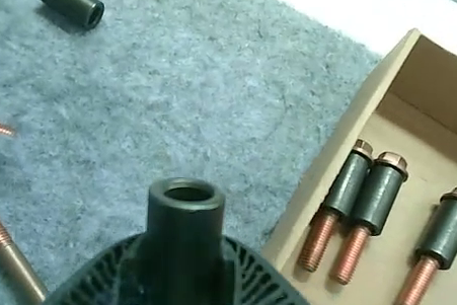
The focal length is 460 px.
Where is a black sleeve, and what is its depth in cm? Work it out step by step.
Pixel: (184, 248)
Opposite edges: (137, 255), (222, 256)
Size in the image = sqrt((222 - 137)^2 + (256 - 255)^2) = 85 px
Real size ≈ 2.1 cm
Depth = focal length * real size / size in the image = 460 * 2.1 / 85 = 11.4 cm
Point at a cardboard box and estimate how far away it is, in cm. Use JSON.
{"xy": [441, 79], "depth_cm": 25.2}
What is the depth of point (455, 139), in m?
0.275
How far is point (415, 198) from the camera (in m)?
0.256
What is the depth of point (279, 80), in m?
0.273
